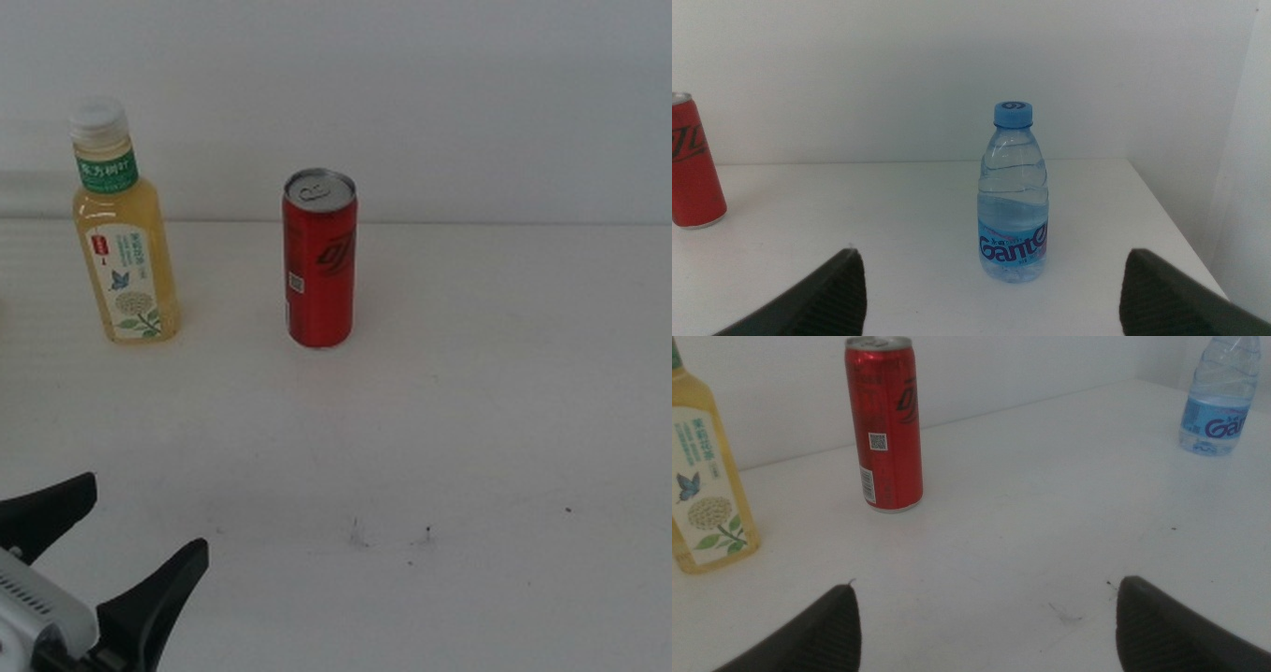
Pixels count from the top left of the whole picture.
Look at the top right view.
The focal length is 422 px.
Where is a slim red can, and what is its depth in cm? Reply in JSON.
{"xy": [693, 160], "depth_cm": 46.6}
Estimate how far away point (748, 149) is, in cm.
66.1
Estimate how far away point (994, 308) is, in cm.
36.5
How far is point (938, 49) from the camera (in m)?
0.589
